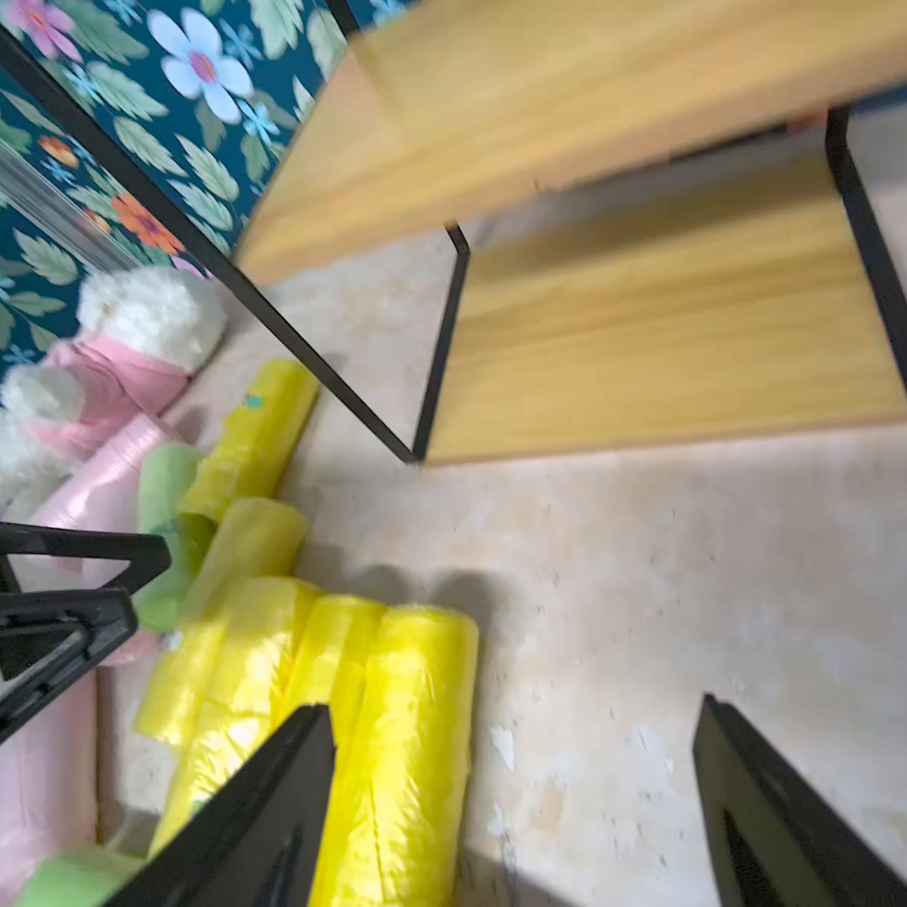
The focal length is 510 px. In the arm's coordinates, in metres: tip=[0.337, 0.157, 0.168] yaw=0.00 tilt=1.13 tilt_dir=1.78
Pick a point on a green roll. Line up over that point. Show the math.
Green roll: pixel (170, 467)
Going straight down, the gripper lands at: (656, 789)
Error right in the image ≈ -0.331 m
Error up in the image ≈ 0.201 m
Image right, in the arm's axes = (cos(yaw), sin(yaw)) = (cos(0.00), sin(0.00)) = (1.000, 0.000)
Image up, in the arm's axes = (-sin(yaw), cos(yaw)) = (0.000, 1.000)
Move = error right * image right + error up * image up = -0.331 * (1.000, 0.000) + 0.201 * (0.000, 1.000) = (-0.331, 0.201) m
New position = tip + move = (0.337, 0.157) + (-0.331, 0.201) = (0.006, 0.358) m
Distance to move = sqrt((-0.331)^2 + 0.201^2) = 0.387 m
Lined up before moving (within 0.02 m)? 0.387 >= 0.02, so no
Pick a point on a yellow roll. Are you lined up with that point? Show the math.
Yellow roll: pixel (241, 470)
Going straight down, the gripper lands at: (656, 789)
Error right in the image ≈ -0.261 m
Error up in the image ≈ 0.187 m
Image right, in the arm's axes = (cos(yaw), sin(yaw)) = (cos(0.00), sin(0.00)) = (1.000, 0.000)
Image up, in the arm's axes = (-sin(yaw), cos(yaw)) = (0.000, 1.000)
Move = error right * image right + error up * image up = -0.261 * (1.000, 0.000) + 0.187 * (0.000, 1.000) = (-0.261, 0.187) m
New position = tip + move = (0.337, 0.157) + (-0.261, 0.187) = (0.076, 0.344) m
Distance to move = sqrt((-0.261)^2 + 0.187^2) = 0.321 m
Lined up (within 0.02 m)? 0.321 >= 0.02, so no
